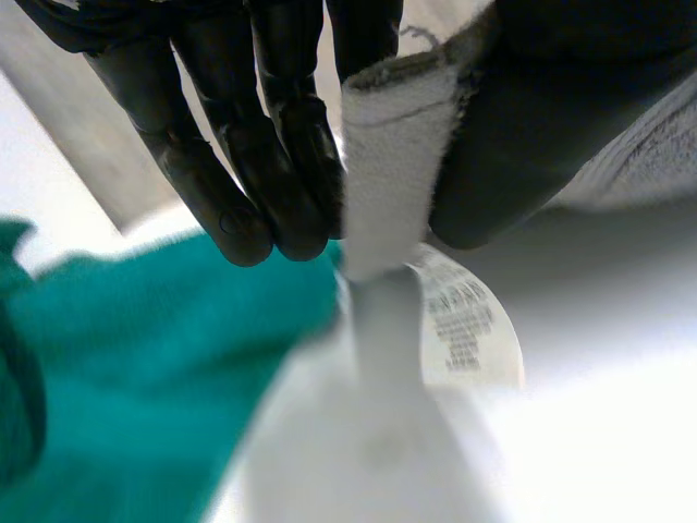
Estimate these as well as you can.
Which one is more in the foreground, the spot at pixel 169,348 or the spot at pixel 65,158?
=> The spot at pixel 169,348, it seems.
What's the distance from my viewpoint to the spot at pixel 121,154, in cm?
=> That's 66.0 cm.
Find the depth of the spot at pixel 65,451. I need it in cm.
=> I'd say 22.3 cm.
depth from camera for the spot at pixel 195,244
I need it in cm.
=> It's roughly 24.6 cm from the lens.
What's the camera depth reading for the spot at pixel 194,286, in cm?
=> That's 24.8 cm.
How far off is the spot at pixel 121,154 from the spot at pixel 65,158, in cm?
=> Best guess: 7.7 cm.
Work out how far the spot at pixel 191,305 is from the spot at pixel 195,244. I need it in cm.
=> The distance is about 3.5 cm.
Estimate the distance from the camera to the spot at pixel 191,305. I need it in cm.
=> I'd estimate 24.7 cm.
